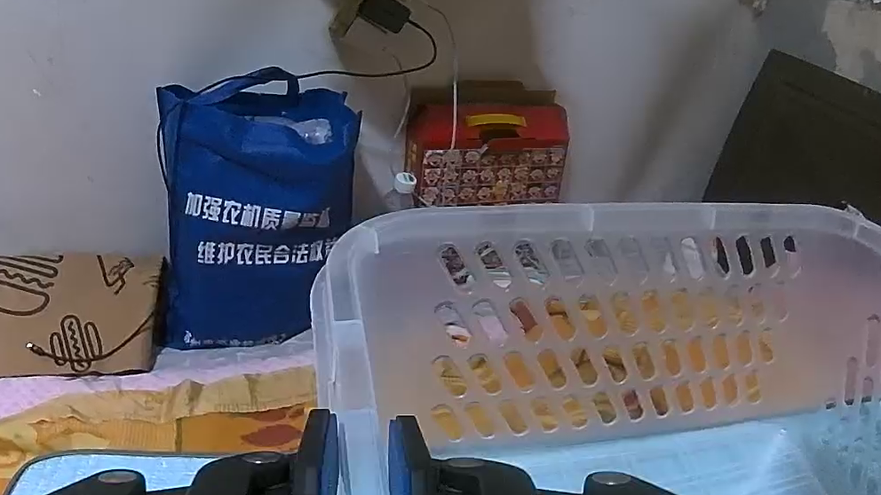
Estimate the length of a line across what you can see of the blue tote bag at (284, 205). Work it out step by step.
True size ≈ 23.8 cm
Edge pixels: (168, 211), (352, 203)
Size in pixels = √((352 − 168)² + (211 − 203)²) = 184 px
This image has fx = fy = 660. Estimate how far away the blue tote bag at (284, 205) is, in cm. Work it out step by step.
Distance = focal length × true size / size in pixels = 660 × 23.8 / 184 = 85.4 cm
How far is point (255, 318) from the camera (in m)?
0.87
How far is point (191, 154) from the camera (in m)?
0.79
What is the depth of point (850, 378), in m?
0.26
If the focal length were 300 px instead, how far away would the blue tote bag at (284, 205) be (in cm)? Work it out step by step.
Distance = focal length × true size / size in pixels = 300 × 23.8 / 184 = 38.8 cm
